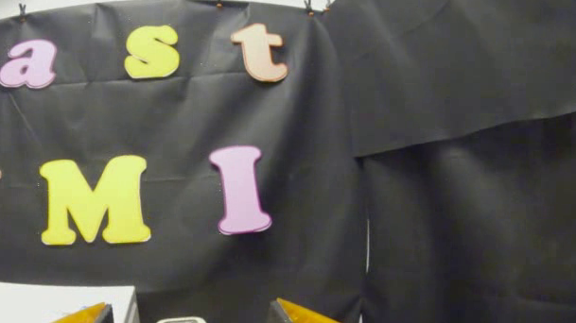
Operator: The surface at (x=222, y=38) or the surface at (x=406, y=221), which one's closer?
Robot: surface at (x=406, y=221)
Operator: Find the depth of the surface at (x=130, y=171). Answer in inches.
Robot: 33.1
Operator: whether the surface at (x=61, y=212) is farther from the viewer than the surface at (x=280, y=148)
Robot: No.
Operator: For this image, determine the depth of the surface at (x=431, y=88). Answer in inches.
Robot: 31.8
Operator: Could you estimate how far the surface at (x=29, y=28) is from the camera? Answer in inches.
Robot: 29.0
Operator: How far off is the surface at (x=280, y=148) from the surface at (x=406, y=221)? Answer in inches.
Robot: 19.1
